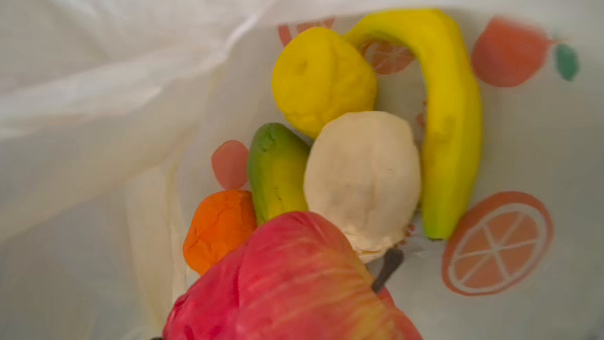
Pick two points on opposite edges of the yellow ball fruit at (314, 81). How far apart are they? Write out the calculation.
Real size ≈ 6.2 cm
Edge pixels: (275, 101), (364, 57)
Apparent size = √((364 − 275)² + (101 − 57)²) = 99 px
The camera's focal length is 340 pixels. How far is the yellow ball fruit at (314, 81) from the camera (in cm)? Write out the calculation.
Distance from the camera = focal length × real size ÷ apparent size = 340 × 6.2 ÷ 99 = 21.3 cm
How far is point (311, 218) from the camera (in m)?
0.095
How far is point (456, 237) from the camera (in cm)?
20.1
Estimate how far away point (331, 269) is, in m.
0.080
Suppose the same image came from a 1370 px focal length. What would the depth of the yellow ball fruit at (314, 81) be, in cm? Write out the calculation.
Distance from the camera = focal length × real size ÷ apparent size = 1370 × 6.2 ÷ 99 = 85.8 cm
